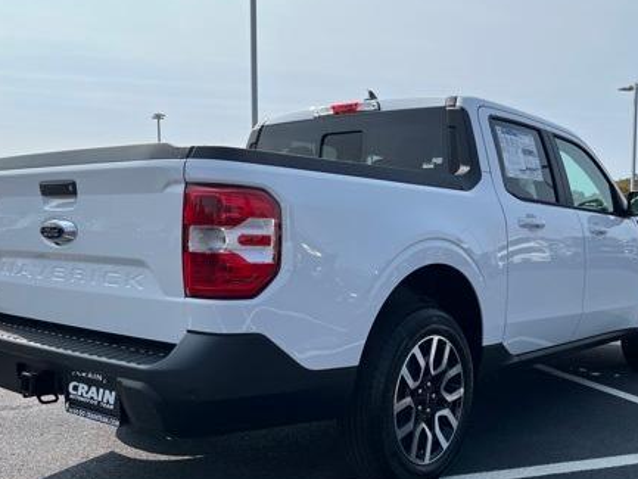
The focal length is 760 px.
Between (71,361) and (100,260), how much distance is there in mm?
426

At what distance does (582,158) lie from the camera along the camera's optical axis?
17.6 feet

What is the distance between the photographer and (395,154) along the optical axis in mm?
4369

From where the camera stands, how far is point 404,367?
3412mm

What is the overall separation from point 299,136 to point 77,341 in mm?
2133

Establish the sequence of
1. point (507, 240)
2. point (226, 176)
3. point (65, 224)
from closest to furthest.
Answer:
1. point (226, 176)
2. point (65, 224)
3. point (507, 240)

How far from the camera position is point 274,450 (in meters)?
4.17

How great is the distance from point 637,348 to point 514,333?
2.27 meters

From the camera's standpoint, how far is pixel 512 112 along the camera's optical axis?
452cm

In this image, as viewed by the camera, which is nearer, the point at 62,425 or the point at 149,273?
the point at 149,273

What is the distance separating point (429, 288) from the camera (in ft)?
12.4

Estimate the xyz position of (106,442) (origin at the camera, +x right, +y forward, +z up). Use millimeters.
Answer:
(-1189, 4282, -1141)

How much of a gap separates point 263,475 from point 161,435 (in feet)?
3.42

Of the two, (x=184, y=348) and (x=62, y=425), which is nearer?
(x=184, y=348)

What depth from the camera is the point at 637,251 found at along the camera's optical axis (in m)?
5.61

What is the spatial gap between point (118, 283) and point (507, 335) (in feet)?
7.06

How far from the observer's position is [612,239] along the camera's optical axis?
524 cm

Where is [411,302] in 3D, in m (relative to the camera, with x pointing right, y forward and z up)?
(0.43, 3.52, -0.29)

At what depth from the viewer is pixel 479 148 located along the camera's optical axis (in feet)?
13.5

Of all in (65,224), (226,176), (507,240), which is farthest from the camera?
(507,240)

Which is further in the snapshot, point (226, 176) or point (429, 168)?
point (429, 168)

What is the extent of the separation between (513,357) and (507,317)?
0.28 metres

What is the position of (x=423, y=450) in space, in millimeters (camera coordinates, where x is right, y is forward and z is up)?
(493, 3547, -993)
